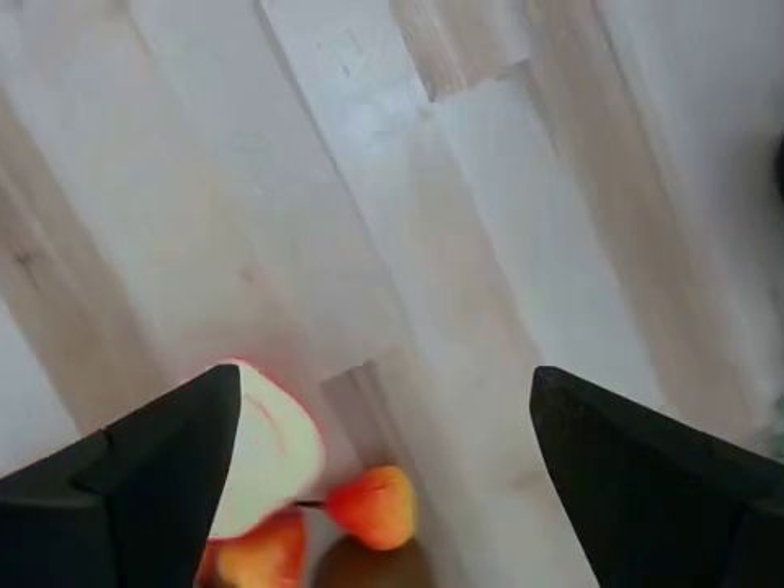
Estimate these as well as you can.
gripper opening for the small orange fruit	3.0 centimetres
